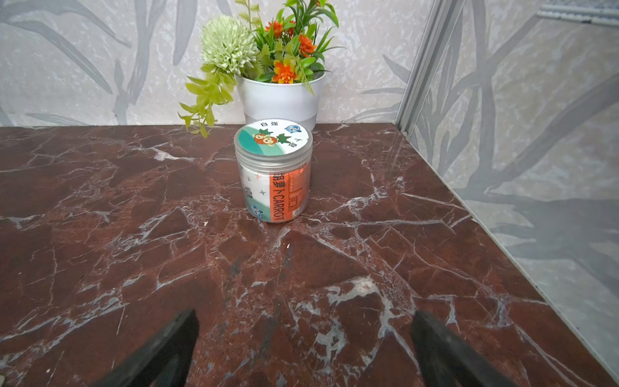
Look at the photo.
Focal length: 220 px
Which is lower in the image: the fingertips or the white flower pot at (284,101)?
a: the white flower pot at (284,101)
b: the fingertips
b: the fingertips
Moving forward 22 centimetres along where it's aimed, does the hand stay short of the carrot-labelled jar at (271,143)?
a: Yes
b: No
b: No
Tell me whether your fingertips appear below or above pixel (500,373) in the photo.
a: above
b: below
a: above
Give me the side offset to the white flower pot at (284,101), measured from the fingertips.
Left: 2 centimetres
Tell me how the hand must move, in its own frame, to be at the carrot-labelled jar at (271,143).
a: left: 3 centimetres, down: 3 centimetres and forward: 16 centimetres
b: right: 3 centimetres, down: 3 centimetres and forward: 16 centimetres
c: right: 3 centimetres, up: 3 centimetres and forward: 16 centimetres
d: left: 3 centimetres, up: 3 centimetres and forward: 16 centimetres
d: left: 3 centimetres, up: 3 centimetres and forward: 16 centimetres
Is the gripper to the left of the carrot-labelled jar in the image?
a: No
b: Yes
a: No
